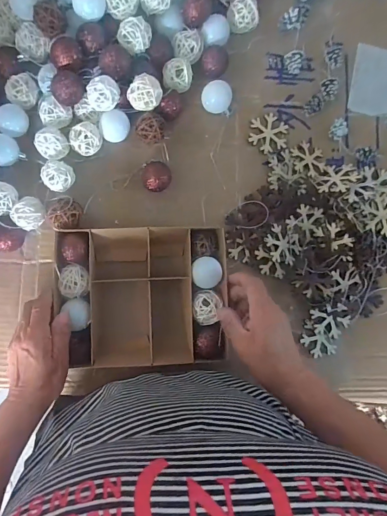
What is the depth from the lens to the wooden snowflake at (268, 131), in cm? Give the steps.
Opposite edges: (268, 113), (268, 154)
Actual span parallel to the image plane ≈ 5.6 cm
Apparent span = 154 - 113 = 41 px
Focal length ≈ 330 px
Depth = focal length × actual span / apparent span = 330 × 5.6 / 41 = 45.1 cm
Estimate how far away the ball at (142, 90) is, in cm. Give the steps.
Opposite edges: (144, 73), (144, 111)
Actual span parallel to the image plane ≈ 4.7 cm
Apparent span = 111 - 73 = 38 px
Depth = focal length × actual span / apparent span = 330 × 4.7 / 38 = 40.8 cm
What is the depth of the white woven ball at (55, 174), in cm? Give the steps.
Opposite edges: (40, 176), (75, 176)
Actual span parallel to the image plane ≈ 4.5 cm
Apparent span = 75 - 40 = 35 px
Depth = focal length × actual span / apparent span = 330 × 4.5 / 35 = 42.4 cm
